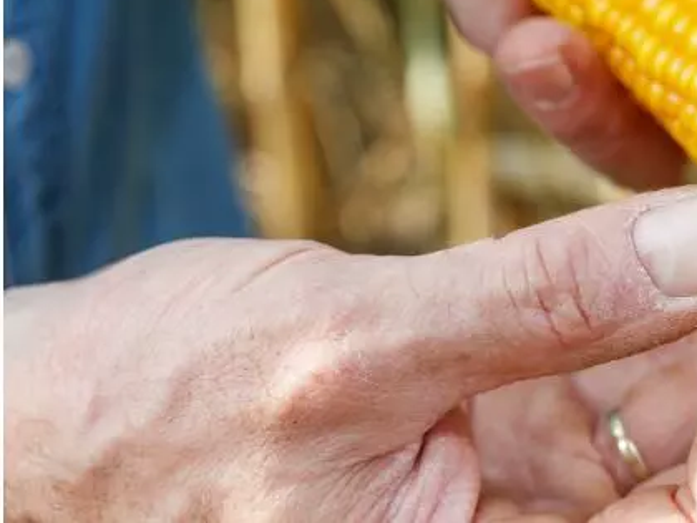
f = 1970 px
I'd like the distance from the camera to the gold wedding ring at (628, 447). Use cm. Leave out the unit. 33.6
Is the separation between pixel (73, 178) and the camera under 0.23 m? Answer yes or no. no
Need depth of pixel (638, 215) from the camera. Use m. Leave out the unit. 0.280
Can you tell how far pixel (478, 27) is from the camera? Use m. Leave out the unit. 0.387
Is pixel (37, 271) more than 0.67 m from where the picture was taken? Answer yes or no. no
